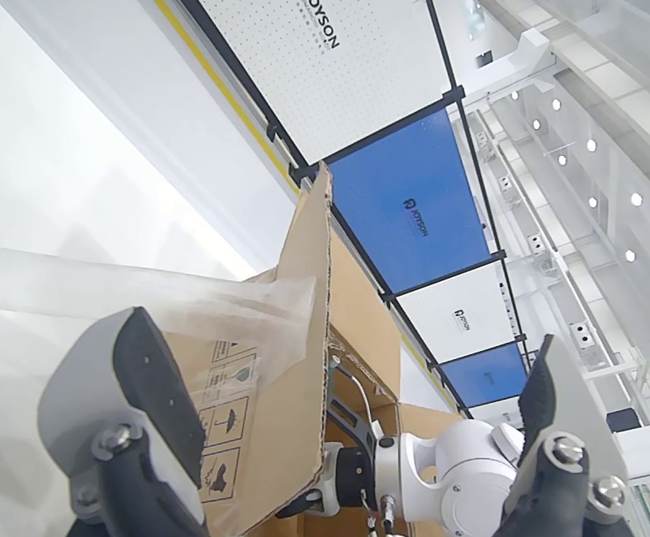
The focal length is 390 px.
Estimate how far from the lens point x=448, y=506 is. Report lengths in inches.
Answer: 11.4 inches.
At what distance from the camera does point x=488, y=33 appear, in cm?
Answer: 656.2 centimetres.
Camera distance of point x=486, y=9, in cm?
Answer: 670.5 centimetres.
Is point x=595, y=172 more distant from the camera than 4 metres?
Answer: Yes.
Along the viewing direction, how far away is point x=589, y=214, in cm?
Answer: 656.9 centimetres.
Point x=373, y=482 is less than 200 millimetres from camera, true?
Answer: No.
